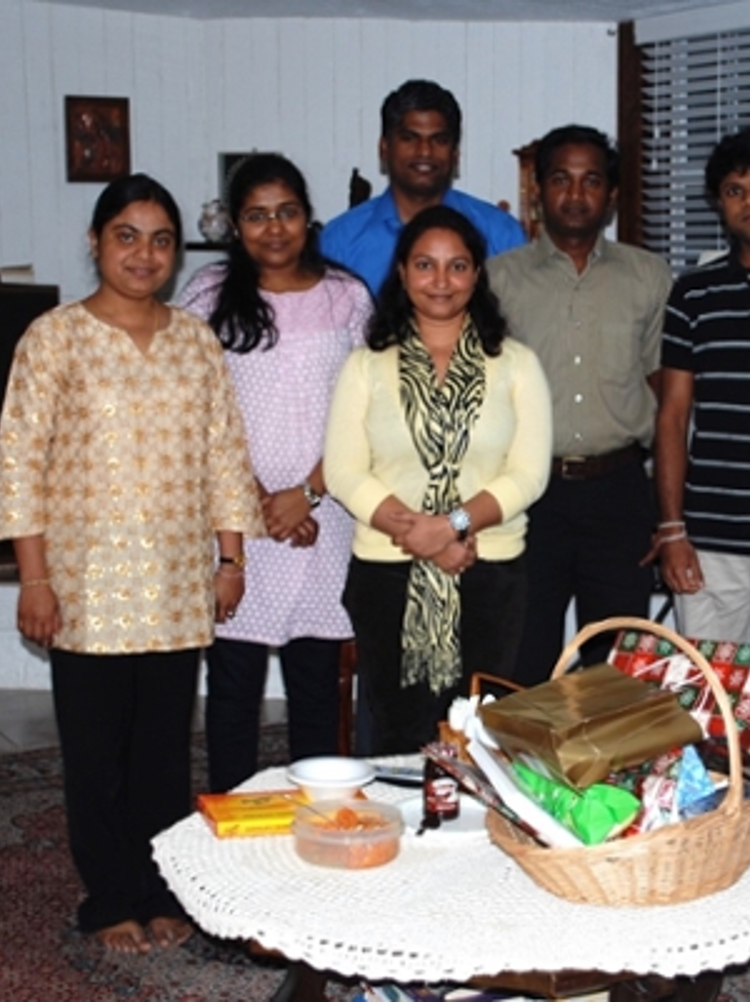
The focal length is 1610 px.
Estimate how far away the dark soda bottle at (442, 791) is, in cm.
232.2
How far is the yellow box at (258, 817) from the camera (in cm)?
229.2
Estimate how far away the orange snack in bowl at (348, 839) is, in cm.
217.0
